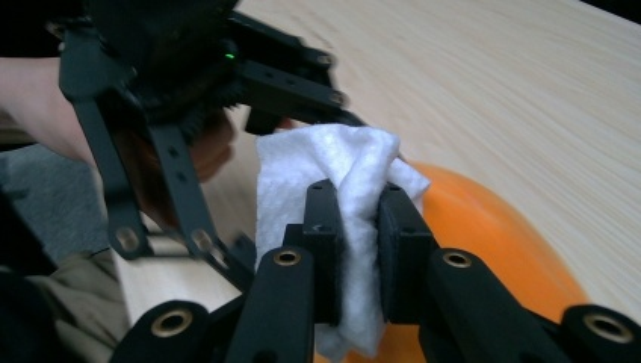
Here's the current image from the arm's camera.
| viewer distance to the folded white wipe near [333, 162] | 102 millimeters. |
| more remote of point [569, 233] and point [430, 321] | Point [569, 233]. |
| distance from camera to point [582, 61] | 347 millimeters. |
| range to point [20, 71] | 151 millimeters. |
